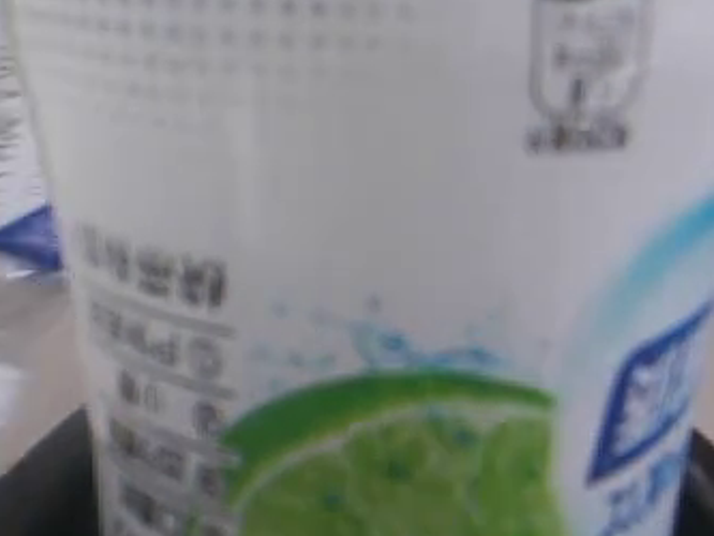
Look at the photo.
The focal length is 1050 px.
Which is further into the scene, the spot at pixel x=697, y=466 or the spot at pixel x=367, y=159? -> The spot at pixel x=697, y=466.
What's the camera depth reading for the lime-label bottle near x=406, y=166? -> 67 mm.
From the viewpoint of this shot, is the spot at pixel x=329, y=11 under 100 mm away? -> Yes.
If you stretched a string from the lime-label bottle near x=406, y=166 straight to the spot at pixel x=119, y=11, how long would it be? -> 22 mm.
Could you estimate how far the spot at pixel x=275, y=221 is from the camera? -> 70 mm.
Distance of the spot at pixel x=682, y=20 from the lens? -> 67 mm.
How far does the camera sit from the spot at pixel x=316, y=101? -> 66 mm.
